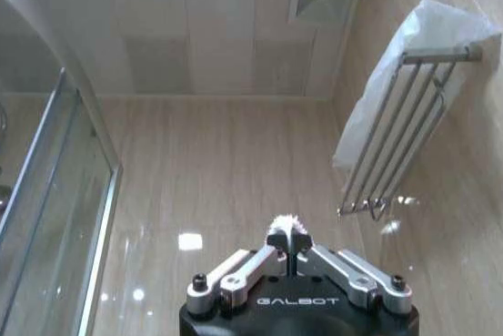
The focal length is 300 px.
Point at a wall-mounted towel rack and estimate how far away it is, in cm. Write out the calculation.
Location: (412, 107)
Endpoints: (341, 215), (447, 48)
Apparent span = sqrt((447 - 341)^2 + (215 - 48)^2) = 198 px
Physical span: about 54.0 cm
Depth = focal length * physical span / apparent span = 300 * 54.0 / 198 = 81.8 cm
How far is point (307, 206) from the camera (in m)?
1.36
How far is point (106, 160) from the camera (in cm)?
123.6
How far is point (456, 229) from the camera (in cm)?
76.8
